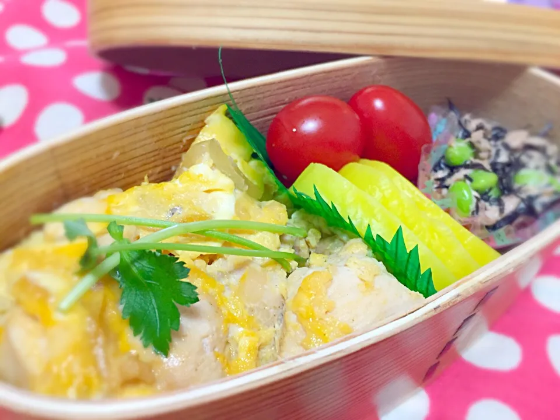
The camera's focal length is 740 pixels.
> real length of the chopped green vegetable seen at (170, 224)? I need it in inches.
2.4 in
> How wide does the hand have to open to take the cherry tomato seen at (313, 136)? I need it in inches.
1.1 in
> Tell me which of the cherry tomato seen at (313, 136) and the cooked chicken piece seen at (339, 297) sits nearer to the lens.
The cooked chicken piece
> Which of these two is further from the camera: the edamame bean seen at (461, 197), the yellow pickled radish strip seen at (368, 214)?
The edamame bean
> The cherry tomato seen at (313, 136) from the cooked chicken piece seen at (339, 297), distance? I need it in inches.
2.2 in
